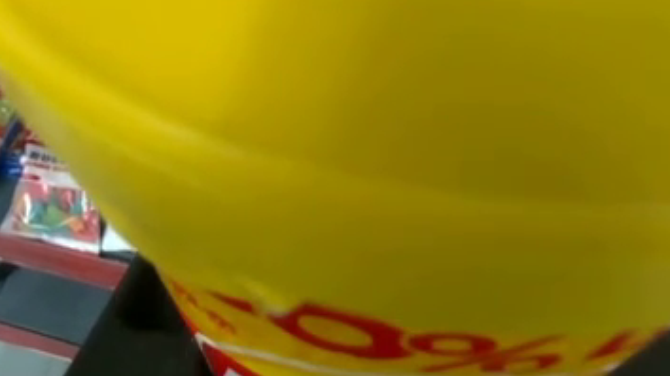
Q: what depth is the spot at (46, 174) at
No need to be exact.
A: That's 73 centimeters.
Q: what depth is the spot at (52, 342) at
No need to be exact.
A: That's 108 centimeters.
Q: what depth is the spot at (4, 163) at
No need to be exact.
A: That's 76 centimeters.
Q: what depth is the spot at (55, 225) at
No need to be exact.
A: That's 72 centimeters.
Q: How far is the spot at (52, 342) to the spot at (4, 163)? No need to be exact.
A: It comes to 45 centimeters.
